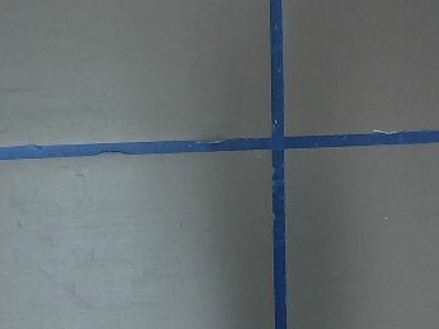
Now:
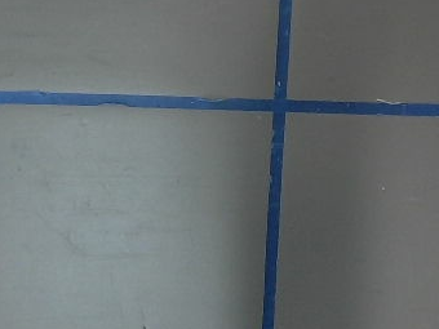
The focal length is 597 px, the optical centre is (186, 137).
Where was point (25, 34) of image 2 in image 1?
[17, 88]
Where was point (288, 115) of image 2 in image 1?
[287, 152]
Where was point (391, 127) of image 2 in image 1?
[390, 156]
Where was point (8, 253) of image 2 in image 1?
[13, 311]
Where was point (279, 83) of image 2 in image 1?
[276, 120]
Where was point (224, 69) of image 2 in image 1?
[219, 110]
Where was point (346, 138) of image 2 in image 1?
[346, 171]
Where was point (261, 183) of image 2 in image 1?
[265, 222]
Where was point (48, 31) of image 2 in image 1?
[40, 84]
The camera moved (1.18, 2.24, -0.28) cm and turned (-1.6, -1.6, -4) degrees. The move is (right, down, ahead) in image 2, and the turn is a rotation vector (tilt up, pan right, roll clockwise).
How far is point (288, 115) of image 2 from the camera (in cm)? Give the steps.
Same point in image 1: (287, 152)
Lens distortion: small
With the camera's turn undone = (287, 152) rotated by (1.6, 1.6, 4) degrees = (303, 143)
Shift in y = 143 - 115 = 28 px
Pixels from centre = 143 - 137 = 6 px
Depth = (focal length × move down - pixels from centre × move ahead) / shift = (597 × 2.24 - 6 × (-0.28)) / 28 = (1337.28 - (-1.68)) / 28 = 1338.96 / 28 = 47.8 cm
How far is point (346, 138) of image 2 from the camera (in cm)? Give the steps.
Same point in image 1: (346, 171)
Lens distortion: small
With the camera's turn undone = (346, 171) rotated by (1.6, 1.6, 4) degrees = (362, 166)
Shift in y = 166 - 138 = 28 px
Pixels from centre = 166 - 137 = 29 px
Depth = (focal length × move down - pixels from centre × move ahead) / shift = (597 × 2.24 - 29 × (-0.28)) / 28 = (1337.28 - (-8.12)) / 28 = 1345.4 / 28 = 48.1 cm
